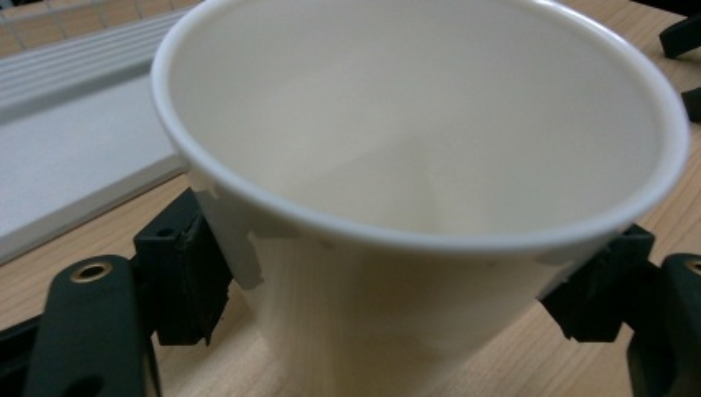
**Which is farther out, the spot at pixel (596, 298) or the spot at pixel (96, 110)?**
As for the spot at pixel (596, 298) and the spot at pixel (96, 110), the farther away is the spot at pixel (96, 110).

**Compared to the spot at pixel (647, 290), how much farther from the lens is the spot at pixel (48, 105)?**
Seen from the camera, the spot at pixel (48, 105) lies further off than the spot at pixel (647, 290) by about 12.2 cm.

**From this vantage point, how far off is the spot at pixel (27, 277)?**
In this image, the depth of the spot at pixel (27, 277) is roughly 13.8 cm.

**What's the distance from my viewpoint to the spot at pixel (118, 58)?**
The spot at pixel (118, 58) lies at roughly 22.9 cm from the camera.

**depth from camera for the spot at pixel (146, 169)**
Looking through the camera, the spot at pixel (146, 169) is about 16.5 cm away.

